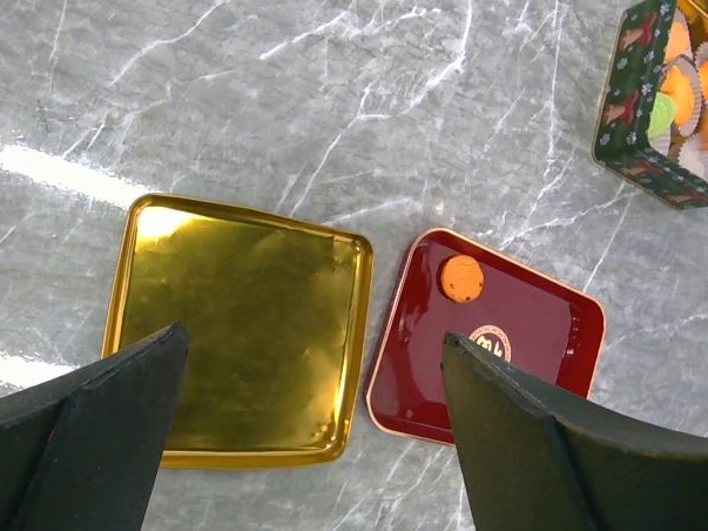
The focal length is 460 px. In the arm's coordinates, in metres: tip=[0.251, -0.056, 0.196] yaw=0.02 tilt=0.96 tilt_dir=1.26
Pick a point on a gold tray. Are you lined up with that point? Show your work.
Gold tray: pixel (268, 290)
Where the gripper would land if lowered vertically: (210, 310)
Error right in the picture ≈ 0.040 m
Error up in the picture ≈ 0.013 m
Picture right, in the arm's axes = (cos(yaw), sin(yaw)) = (cos(0.02), sin(0.02)) = (1.000, 0.020)
Picture up, in the arm's axes = (-sin(yaw), cos(yaw)) = (-0.020, 1.000)
Move = error right × picture right + error up × picture up = 0.040 × (1.000, 0.020) + 0.013 × (-0.020, 1.000) = (0.040, 0.014) m
New position = tip + move = (0.251, -0.056) + (0.040, 0.014) = (0.291, -0.042) m
Length of the move = √(0.040² + 0.014²) = 0.042 m
Lined up (within 0.02 m)? 0.042 ≥ 0.02, so no
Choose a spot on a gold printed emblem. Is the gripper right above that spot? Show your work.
Gold printed emblem: pixel (490, 337)
Where the gripper would land if lowered vertically: (210, 310)
Error right in the picture ≈ 0.247 m
Error up in the picture ≈ -0.027 m
Picture right, in the arm's axes = (cos(yaw), sin(yaw)) = (cos(0.02), sin(0.02)) = (1.000, 0.020)
Picture up, in the arm's axes = (-sin(yaw), cos(yaw)) = (-0.020, 1.000)
Move = error right × picture right + error up × picture up = 0.247 × (1.000, 0.020) + (-0.027) × (-0.020, 1.000) = (0.248, -0.022) m
New position = tip + move = (0.251, -0.056) + (0.248, -0.022) = (0.499, -0.078) m
Length of the move = √(0.248² + (-0.022)²) = 0.249 m
Lined up (within 0.02 m)? 0.249 ≥ 0.02, so no
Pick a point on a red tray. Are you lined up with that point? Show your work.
Red tray: pixel (537, 322)
Where the gripper would land if lowered vertically: (210, 310)
Error right in the picture ≈ 0.303 m
Error up in the picture ≈ -0.015 m
Picture right, in the arm's axes = (cos(yaw), sin(yaw)) = (cos(0.02), sin(0.02)) = (1.000, 0.020)
Picture up, in the arm's axes = (-sin(yaw), cos(yaw)) = (-0.020, 1.000)
Move = error right × picture right + error up × picture up = 0.303 × (1.000, 0.020) + (-0.015) × (-0.020, 1.000) = (0.303, -0.009) m
New position = tip + move = (0.251, -0.056) + (0.303, -0.009) = (0.554, -0.065) m
Length of the move = √(0.303² + (-0.009)²) = 0.303 m
Lined up (within 0.02 m)? 0.303 ≥ 0.02, so no
